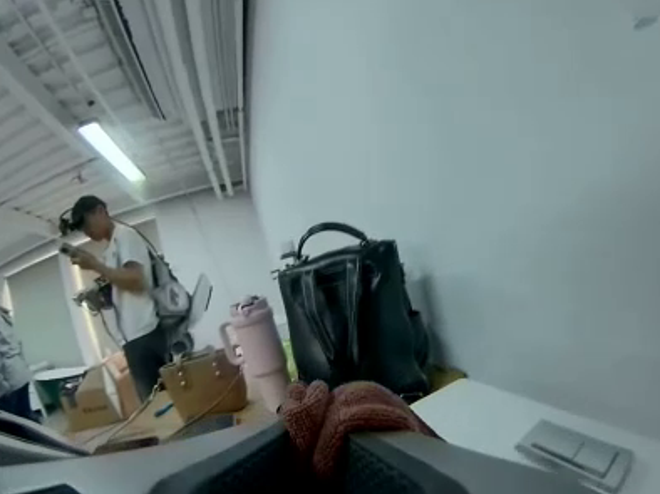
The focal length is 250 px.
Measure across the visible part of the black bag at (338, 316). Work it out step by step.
Actual size ≈ 23.1 cm
Opposite edges: (289, 326), (409, 302)
Size in the image = √((409 - 289)² + (326 - 302)²) = 122 px
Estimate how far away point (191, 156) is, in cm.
298.6
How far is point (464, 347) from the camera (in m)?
0.425
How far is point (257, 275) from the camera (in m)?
3.721
